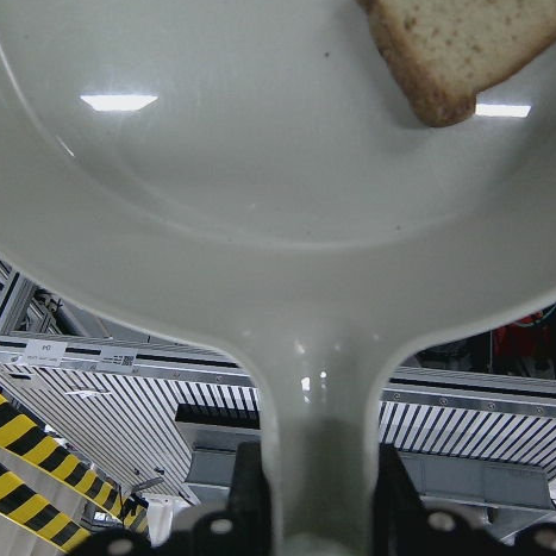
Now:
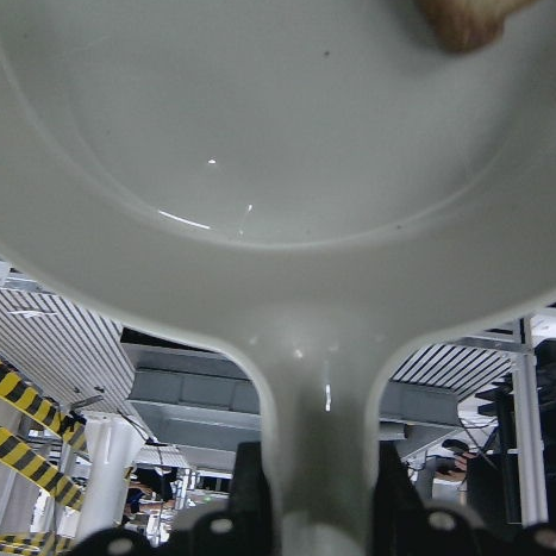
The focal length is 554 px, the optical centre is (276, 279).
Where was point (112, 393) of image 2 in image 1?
[172, 475]
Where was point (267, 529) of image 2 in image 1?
on the gripper
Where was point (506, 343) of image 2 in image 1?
out of view
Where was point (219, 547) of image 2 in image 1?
on the gripper
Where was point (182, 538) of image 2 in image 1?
on the gripper
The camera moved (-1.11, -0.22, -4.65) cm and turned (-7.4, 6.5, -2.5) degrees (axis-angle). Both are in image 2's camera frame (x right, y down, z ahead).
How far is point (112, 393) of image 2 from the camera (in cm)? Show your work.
Match in image 1: (172, 475)
Lens distortion: small
With the camera's turn undone = (172, 475) rotated by (7.4, -6.5, 2.5) degrees = (103, 396)
Disparity in x = 103 - 112 = -9 px, too small to triangulate
Depth by eye ≈ 167.7 cm
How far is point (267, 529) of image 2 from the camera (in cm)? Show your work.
Match in image 1: it moves with the camera, so can't triangulate
Depth by eye ≈ 12.7 cm
